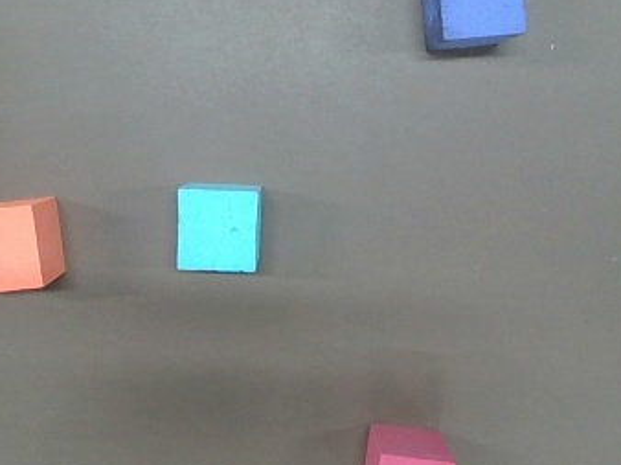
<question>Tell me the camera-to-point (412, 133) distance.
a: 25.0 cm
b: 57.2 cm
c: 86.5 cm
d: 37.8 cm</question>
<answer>b</answer>
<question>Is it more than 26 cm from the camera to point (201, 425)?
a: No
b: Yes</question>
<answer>b</answer>
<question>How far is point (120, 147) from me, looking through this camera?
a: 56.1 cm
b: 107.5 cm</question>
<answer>a</answer>
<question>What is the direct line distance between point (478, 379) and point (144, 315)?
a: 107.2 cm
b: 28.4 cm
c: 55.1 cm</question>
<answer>b</answer>
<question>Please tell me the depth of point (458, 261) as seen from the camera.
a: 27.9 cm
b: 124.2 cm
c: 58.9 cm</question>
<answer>c</answer>
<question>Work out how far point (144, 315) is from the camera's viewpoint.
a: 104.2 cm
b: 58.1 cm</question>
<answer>b</answer>
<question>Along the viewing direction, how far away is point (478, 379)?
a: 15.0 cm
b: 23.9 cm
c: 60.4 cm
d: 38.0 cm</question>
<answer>c</answer>
